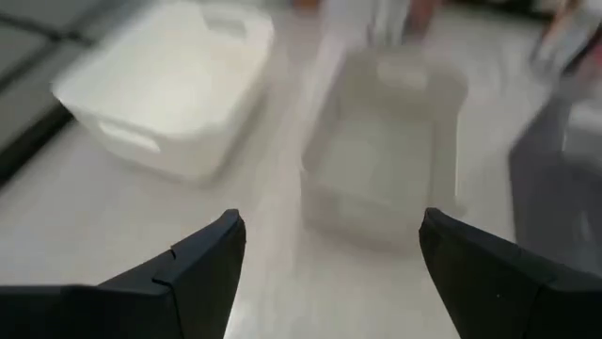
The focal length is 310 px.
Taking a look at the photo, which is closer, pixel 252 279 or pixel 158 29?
pixel 252 279

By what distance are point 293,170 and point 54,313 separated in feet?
0.95

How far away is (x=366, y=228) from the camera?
26.7 centimetres

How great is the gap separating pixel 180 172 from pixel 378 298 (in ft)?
0.72

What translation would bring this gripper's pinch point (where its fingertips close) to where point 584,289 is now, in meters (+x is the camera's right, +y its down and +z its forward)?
(0.040, 0.002, -0.055)

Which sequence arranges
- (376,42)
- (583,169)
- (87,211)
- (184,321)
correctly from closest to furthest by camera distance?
(184,321), (583,169), (87,211), (376,42)

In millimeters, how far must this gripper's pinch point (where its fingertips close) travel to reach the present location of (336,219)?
170

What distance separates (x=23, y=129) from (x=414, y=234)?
1.302ft

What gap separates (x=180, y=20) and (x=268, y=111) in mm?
157

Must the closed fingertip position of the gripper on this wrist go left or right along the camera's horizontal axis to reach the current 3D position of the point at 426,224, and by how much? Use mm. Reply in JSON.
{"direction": "right", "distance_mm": 31}

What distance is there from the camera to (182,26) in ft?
1.25

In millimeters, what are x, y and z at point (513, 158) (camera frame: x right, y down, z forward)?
(242, -16, 348)

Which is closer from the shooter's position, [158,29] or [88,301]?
[88,301]

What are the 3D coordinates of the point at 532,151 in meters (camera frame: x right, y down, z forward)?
(0.236, -0.022, 0.310)

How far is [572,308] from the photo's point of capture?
52mm

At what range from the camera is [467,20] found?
0.52 m

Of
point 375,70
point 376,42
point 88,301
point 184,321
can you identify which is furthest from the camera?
point 376,42

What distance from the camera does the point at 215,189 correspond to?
0.998 ft

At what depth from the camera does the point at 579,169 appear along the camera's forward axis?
0.794ft

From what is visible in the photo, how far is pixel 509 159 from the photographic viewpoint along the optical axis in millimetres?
358

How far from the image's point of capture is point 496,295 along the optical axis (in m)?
0.07

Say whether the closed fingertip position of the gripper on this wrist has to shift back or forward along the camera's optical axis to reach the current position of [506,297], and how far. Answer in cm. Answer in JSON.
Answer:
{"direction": "back", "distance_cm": 4.4}

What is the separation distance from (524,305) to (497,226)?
0.958 ft

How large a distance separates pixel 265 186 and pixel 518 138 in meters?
0.30

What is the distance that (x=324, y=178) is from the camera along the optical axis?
31.8 centimetres

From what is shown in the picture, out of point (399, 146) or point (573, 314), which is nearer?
point (573, 314)

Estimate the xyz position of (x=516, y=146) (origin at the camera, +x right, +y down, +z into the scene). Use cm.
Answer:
(24.6, -3.0, 34.8)
